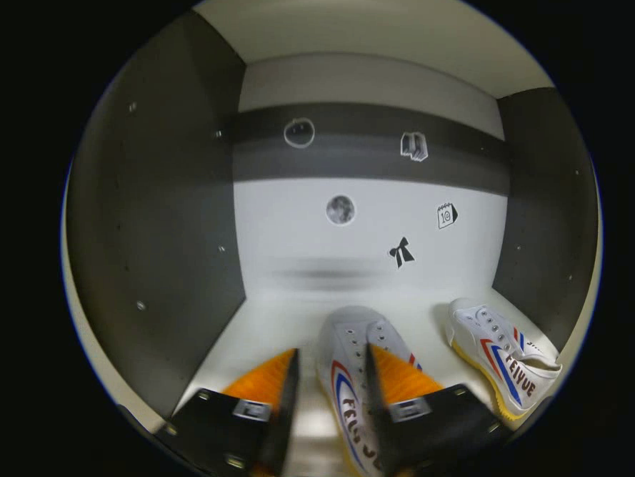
Q1. In this image, which is closer: the spot at (268, 400) or the spot at (498, 293)?
A1. spot at (268, 400)

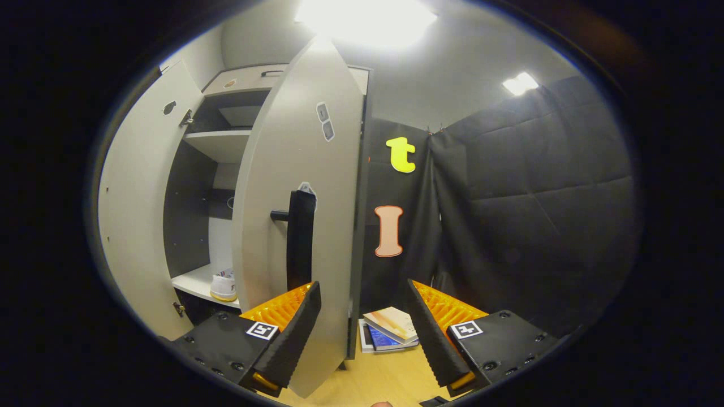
Q2. In this image, which is closer: the spot at (508, 223) or the spot at (455, 178)?
A2. spot at (508, 223)

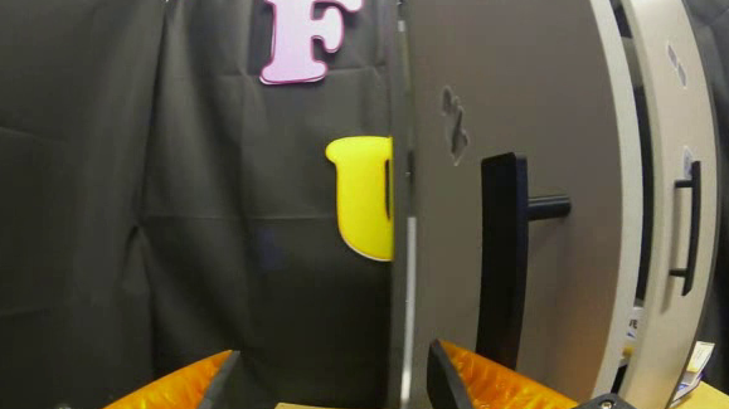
Q3. In this image, which is closer: the spot at (171, 363) or the spot at (180, 383)?
A3. spot at (180, 383)

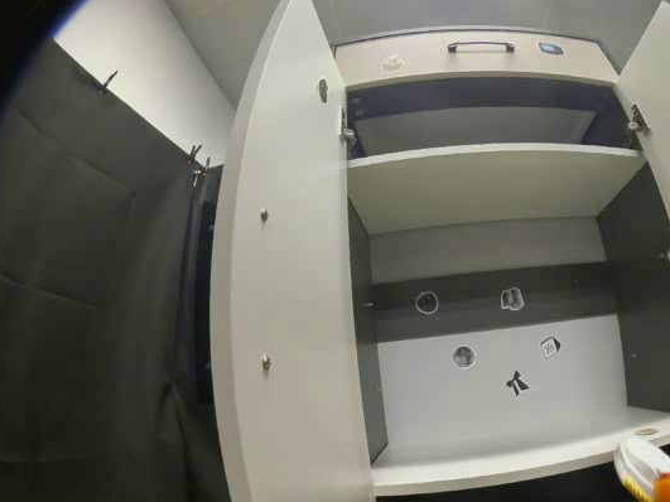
Q4. In this image, which is closer: the spot at (555, 380) or the spot at (223, 381)?
A4. spot at (223, 381)

